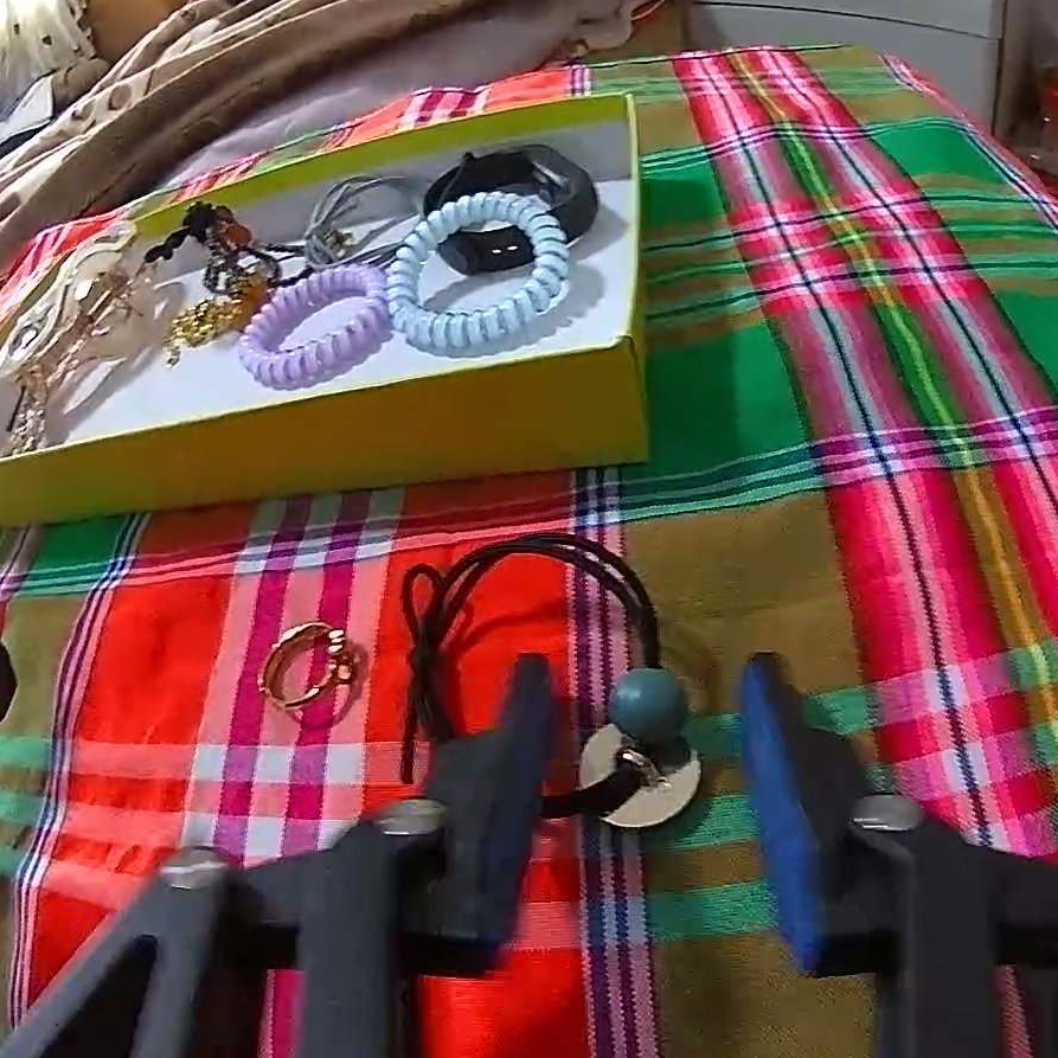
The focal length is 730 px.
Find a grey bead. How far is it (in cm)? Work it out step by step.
Position in the image: (648, 706)
Edge pixels: (609, 707), (687, 707)
Size in the image = 687 − 609 = 78 px
Actual size ≈ 1.3 cm
Depth = focal length × actual size / size in the image = 730 × 1.3 / 78 = 12.2 cm
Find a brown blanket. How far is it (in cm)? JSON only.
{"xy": [76, 161], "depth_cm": 44.1}
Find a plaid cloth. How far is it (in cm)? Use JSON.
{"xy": [944, 472], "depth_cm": 14.8}
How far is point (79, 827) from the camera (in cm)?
11.6
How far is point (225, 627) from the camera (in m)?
0.148
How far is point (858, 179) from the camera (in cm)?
23.1
